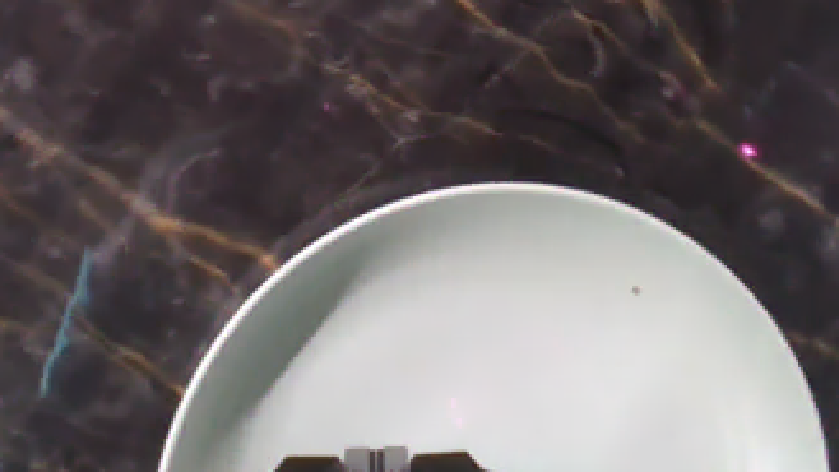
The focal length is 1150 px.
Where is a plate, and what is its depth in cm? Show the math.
Location: (506, 325)
Endpoints: (225, 330), (819, 427)
Size in pixels = sqrt((819 - 225)**2 + (427 - 330)**2) = 602 px
Physical size ~ 17.5 cm
Distance from the camera = focal length * physical size / size in pixels = 1150 * 17.5 / 602 = 33.4 cm
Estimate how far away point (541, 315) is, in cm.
35.2
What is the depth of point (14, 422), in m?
0.336
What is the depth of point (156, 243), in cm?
34.0
